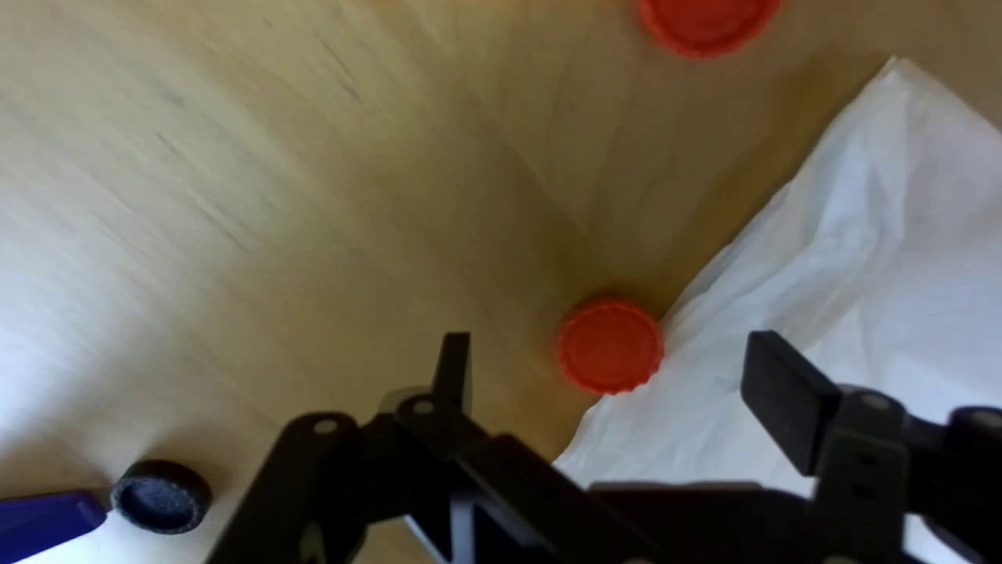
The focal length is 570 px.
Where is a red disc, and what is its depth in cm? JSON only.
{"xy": [610, 345], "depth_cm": 17.4}
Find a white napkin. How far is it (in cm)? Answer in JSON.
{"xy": [899, 273], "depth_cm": 16.8}
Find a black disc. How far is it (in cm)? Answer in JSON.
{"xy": [161, 497], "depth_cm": 20.6}
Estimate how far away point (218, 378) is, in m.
0.186
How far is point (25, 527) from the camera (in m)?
0.191
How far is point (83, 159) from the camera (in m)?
0.149
